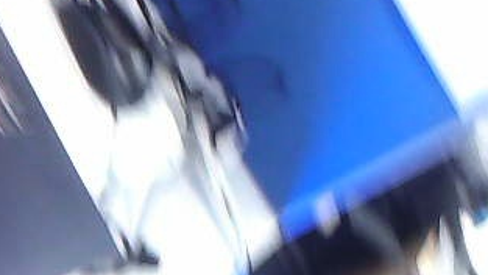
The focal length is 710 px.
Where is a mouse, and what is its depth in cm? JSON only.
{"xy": [114, 60], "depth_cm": 51.3}
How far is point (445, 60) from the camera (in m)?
0.70
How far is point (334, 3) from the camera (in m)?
0.70
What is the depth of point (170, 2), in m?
0.73
